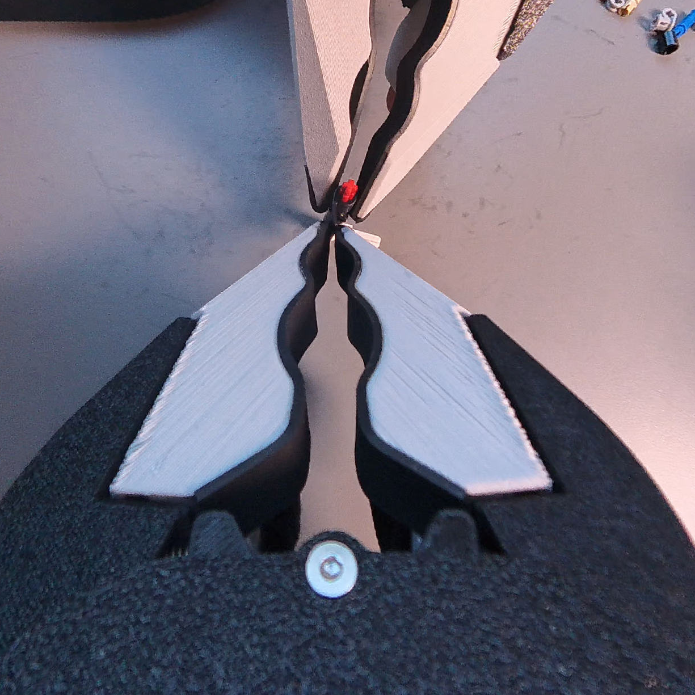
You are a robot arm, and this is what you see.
The distance between the lens and the point at <95, 420> is eight centimetres.
The camera sees the point at <477, 518> at a depth of seven centimetres.
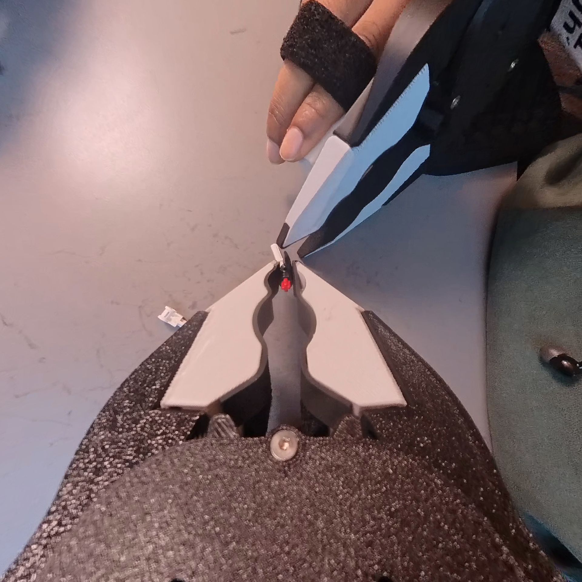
The distance between the lens and the point at <292, 469> is five centimetres.
The camera sees the point at <306, 163> at a depth of fourteen centimetres.
